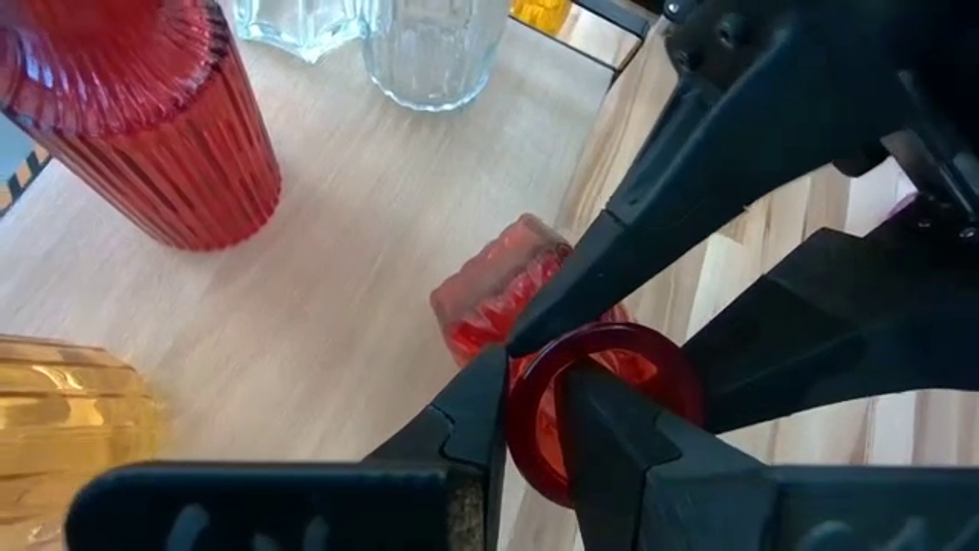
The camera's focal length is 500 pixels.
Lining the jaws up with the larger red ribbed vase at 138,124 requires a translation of 10 centimetres left and 5 centimetres up.
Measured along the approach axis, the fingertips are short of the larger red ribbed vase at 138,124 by 3 centimetres.
